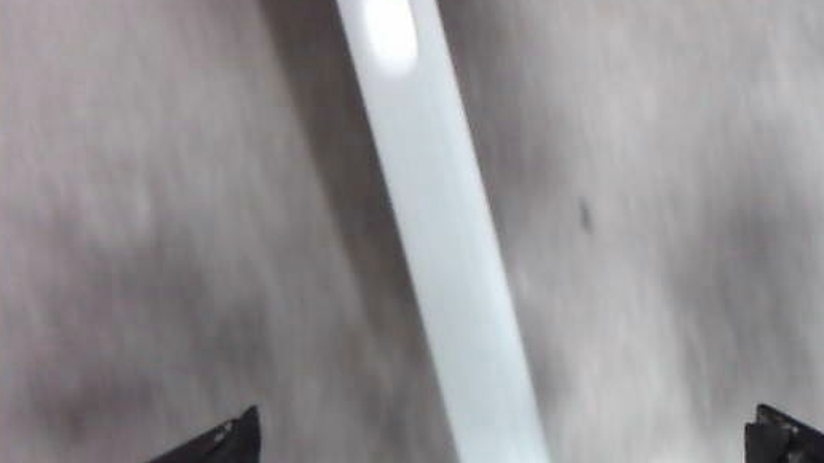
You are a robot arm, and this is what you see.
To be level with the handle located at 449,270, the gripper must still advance 0.9in.
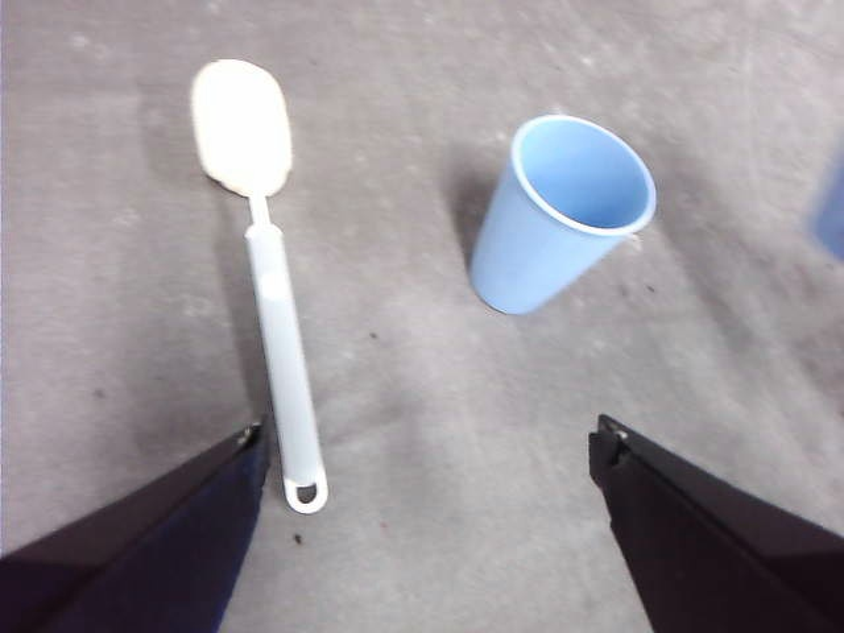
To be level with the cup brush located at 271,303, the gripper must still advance 7.9in.
